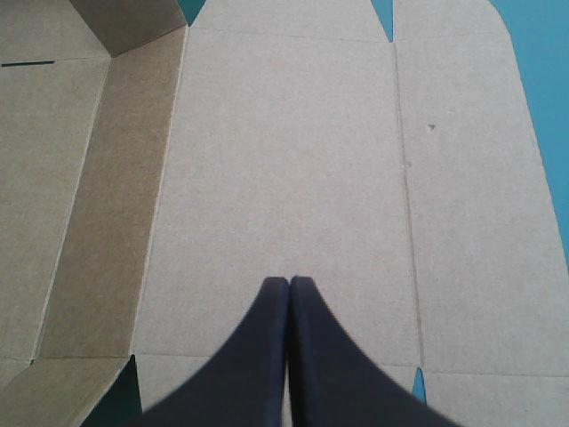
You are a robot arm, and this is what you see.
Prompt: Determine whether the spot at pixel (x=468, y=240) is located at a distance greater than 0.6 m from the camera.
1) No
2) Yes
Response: 1

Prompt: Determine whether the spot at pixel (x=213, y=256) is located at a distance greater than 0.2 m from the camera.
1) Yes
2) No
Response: 1

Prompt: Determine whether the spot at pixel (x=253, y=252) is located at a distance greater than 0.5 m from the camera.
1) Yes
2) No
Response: 2

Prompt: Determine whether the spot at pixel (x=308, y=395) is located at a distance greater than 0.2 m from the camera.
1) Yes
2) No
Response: 2

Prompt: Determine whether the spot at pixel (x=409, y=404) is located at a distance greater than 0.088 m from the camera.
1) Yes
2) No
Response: 2

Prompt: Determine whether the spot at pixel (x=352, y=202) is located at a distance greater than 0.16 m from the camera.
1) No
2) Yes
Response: 2

